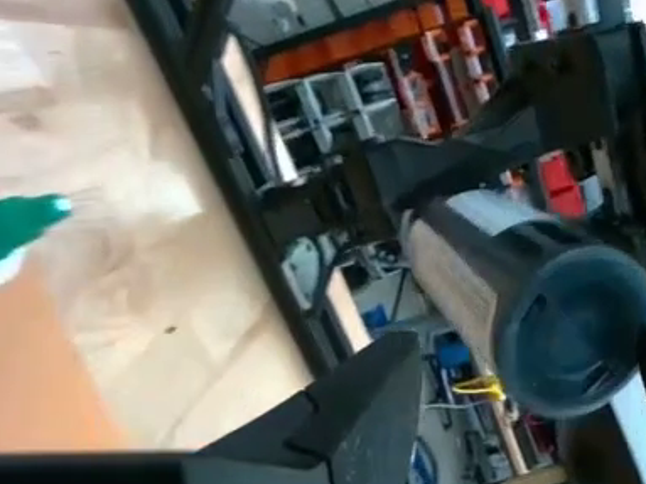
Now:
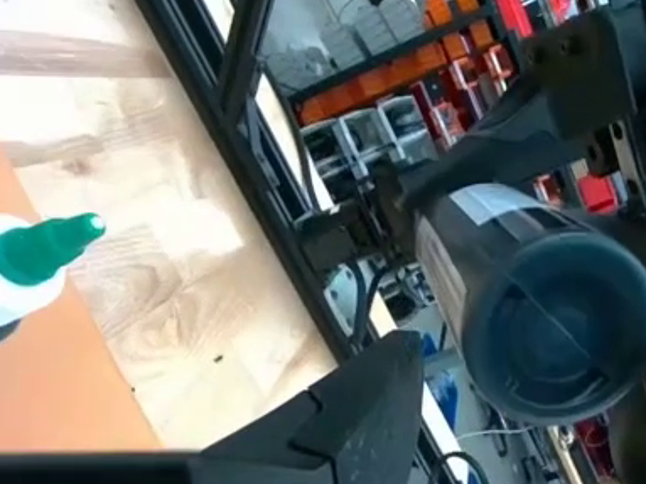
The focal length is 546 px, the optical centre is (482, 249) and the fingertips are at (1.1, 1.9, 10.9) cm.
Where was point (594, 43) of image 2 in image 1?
[582, 63]
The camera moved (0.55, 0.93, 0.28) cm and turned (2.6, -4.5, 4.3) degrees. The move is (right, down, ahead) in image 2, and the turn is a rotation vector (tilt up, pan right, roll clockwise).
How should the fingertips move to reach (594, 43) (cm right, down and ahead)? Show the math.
In image 1: (582, 63)
Lens distortion: small
With the camera's turn undone = (582, 63) rotated by (-2.6, 4.5, -4.3) degrees = (612, 79)
Disparity in y = 79 - 43 = 36 px
Pixels from centre = 79 - 249 = -170 px
Depth = (focal length * move down - pixels from centre * move ahead) / disparity = (546 * 0.93 - (-170) * 0.28) / 36 = (507.78 - (-47.6)) / 36 = 555.38 / 36 = 15.4 cm
Right of the camera = (x - centre x) * depth / focal length = (594 - 482) * 15.4 / 546 = 3.2 cm
Down from the camera = (y - centre y) * depth / focal length = (43 - 249) * 15.4 / 546 = -5.8 cm
Offset = (right, down, depth) - fingertips = (3.2, -5.8, 15.4) - (1.1, 1.9, 10.9) = (2.1, -7.7, 4.5) cm
Would the fingertips close on that exact spot? no
